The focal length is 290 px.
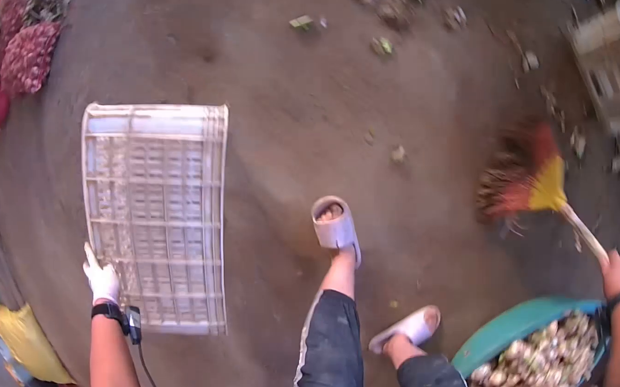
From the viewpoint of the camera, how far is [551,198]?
0.51m

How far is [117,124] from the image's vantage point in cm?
40.2

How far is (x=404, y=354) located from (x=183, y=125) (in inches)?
31.15

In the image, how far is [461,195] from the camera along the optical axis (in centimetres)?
71.9

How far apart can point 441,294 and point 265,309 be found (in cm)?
59.3

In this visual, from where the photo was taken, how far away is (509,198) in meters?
0.65

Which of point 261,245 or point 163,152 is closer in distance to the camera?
point 163,152

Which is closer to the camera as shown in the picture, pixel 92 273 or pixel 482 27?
pixel 92 273

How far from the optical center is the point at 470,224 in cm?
73.6

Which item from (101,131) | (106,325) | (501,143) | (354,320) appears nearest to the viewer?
(106,325)

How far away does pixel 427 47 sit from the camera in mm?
644

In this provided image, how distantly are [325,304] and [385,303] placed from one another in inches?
14.10

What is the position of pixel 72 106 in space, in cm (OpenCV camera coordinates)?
(-108.1, -36.0, 90.4)

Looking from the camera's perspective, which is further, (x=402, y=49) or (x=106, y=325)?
(x=402, y=49)

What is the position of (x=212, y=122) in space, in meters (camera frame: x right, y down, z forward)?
(-0.175, -0.125, 0.477)

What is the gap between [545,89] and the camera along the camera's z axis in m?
0.58

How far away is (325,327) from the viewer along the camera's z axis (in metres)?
0.52

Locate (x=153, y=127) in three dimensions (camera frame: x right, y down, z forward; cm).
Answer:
(-27.7, -11.2, 43.9)

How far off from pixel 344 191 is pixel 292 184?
0.14 m

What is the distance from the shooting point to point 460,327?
2.705 feet

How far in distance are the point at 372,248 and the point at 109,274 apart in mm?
663

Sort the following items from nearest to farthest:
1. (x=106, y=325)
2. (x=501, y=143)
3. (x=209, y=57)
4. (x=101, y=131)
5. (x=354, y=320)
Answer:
(x=106, y=325)
(x=101, y=131)
(x=354, y=320)
(x=501, y=143)
(x=209, y=57)

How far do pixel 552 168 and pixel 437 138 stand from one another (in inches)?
13.38
